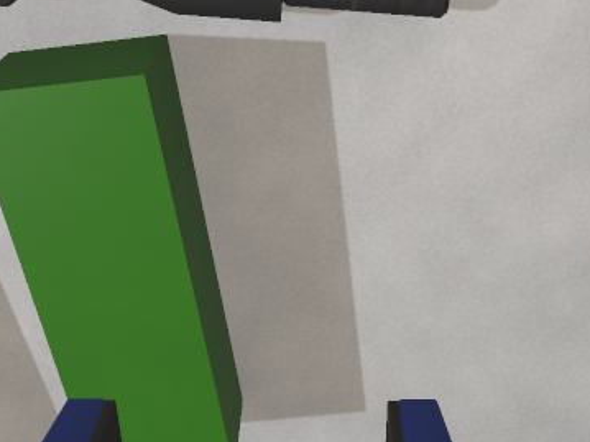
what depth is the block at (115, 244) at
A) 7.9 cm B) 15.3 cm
B
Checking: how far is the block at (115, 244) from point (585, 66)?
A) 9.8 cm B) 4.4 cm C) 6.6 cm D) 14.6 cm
A
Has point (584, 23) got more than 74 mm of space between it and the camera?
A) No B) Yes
B
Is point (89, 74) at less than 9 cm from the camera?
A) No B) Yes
A
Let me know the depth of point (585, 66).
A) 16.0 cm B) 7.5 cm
A
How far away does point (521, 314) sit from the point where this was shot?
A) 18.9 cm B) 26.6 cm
A
